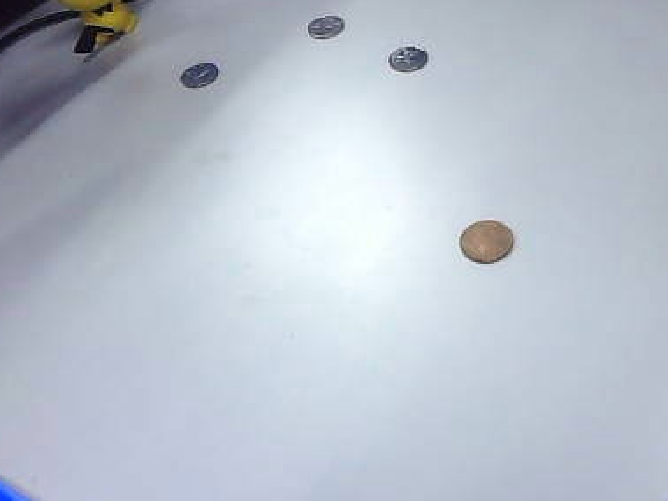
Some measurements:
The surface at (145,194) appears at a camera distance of 355mm.
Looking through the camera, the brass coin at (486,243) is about 292mm away.
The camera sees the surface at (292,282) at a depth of 303mm.
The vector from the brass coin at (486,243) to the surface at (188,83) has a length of 186mm.
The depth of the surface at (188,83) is 402mm.
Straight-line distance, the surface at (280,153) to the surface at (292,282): 74mm.
